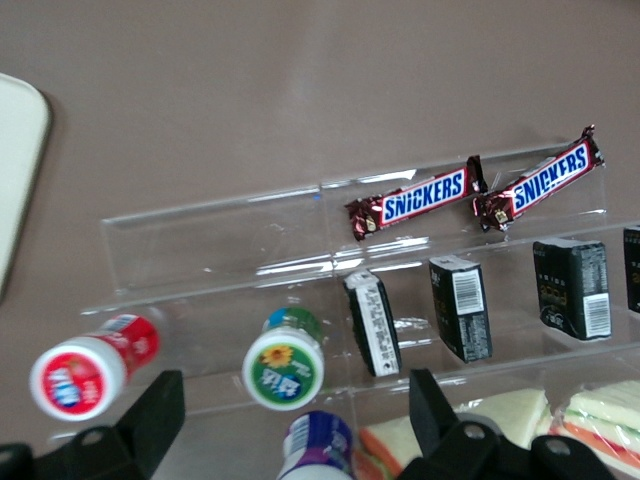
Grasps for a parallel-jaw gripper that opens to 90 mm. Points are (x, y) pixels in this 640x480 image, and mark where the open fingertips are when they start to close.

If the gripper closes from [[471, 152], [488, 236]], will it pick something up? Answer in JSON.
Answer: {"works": true}

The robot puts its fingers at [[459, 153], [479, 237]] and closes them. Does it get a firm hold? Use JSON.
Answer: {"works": true}

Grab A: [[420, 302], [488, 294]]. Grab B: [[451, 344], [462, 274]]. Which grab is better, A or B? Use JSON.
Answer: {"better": "A", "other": "too_narrow"}

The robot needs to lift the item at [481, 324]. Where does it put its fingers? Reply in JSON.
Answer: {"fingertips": [[416, 310], [496, 303]]}

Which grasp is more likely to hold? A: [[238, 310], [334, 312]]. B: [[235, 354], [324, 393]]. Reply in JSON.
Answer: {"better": "B", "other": "slips"}

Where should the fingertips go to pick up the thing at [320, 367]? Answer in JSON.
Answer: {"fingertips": [[237, 344], [336, 371]]}

